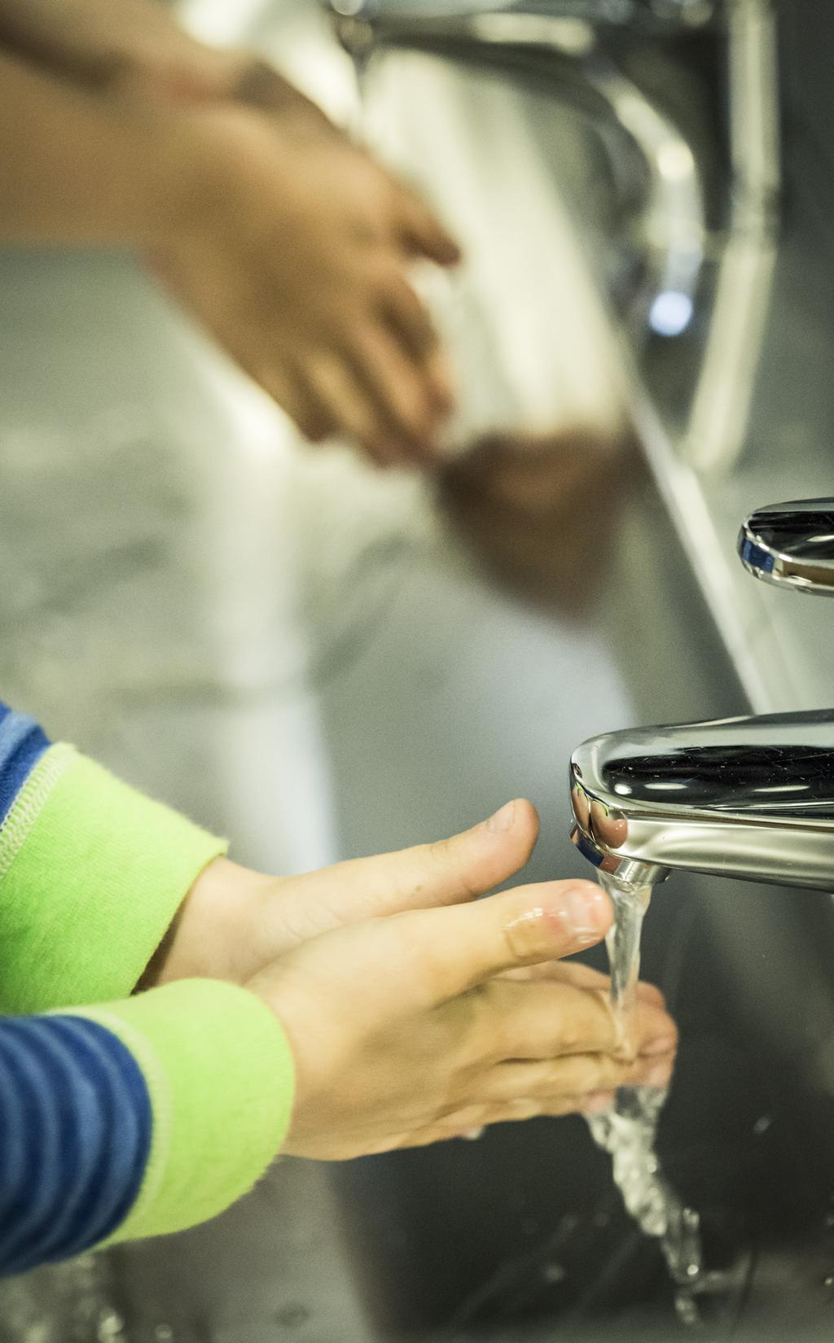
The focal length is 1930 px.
check: width of the green knit cuff at (x=203, y=1097) < 40 mm? no
depth of the green knit cuff at (x=203, y=1097)
Roughly is fine. Looks like 503 mm.
